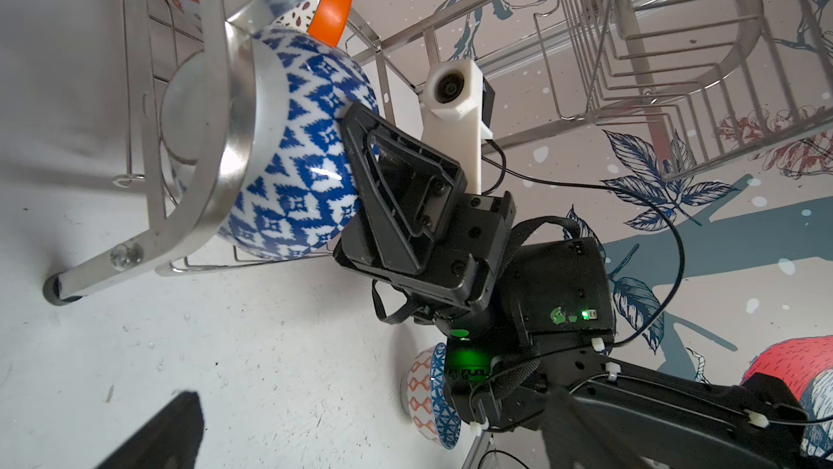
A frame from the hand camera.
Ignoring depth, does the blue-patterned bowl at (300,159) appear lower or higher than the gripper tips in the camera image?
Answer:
Higher.
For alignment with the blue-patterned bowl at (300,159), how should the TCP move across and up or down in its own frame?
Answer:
2.7 centimetres left, 3.9 centimetres up.
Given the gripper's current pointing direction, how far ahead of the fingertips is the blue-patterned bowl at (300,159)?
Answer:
7.4 centimetres.
